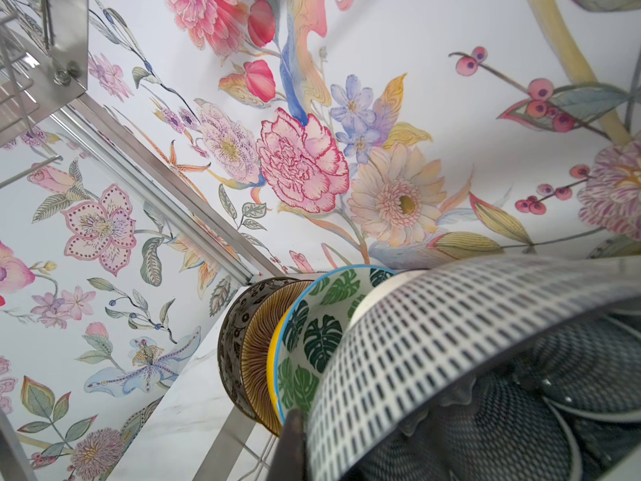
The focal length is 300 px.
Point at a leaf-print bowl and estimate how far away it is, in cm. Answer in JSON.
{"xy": [320, 313], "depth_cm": 20.2}
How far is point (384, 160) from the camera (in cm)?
28.8
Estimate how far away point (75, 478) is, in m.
0.598
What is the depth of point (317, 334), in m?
0.207
